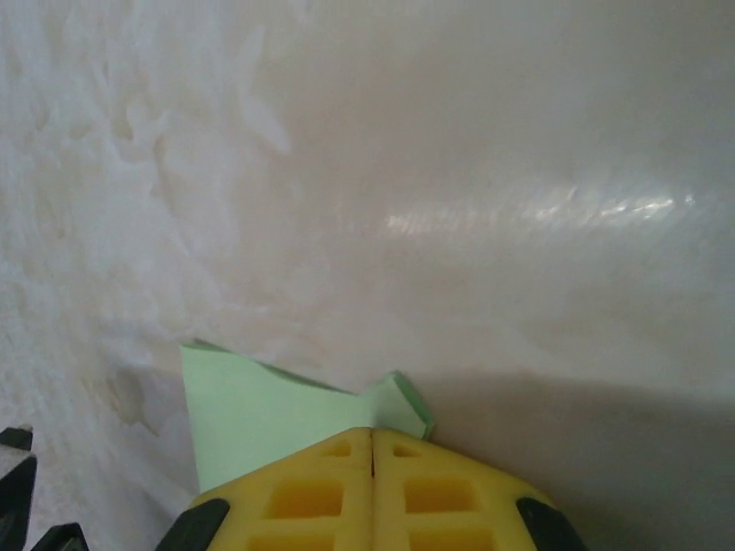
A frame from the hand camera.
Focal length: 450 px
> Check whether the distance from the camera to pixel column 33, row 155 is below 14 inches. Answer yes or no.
Yes
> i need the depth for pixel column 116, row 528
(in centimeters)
24.4
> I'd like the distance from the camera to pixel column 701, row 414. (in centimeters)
5.5
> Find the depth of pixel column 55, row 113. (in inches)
6.7
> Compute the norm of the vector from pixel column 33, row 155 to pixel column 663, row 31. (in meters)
0.232
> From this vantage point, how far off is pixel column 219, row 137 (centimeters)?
10.6
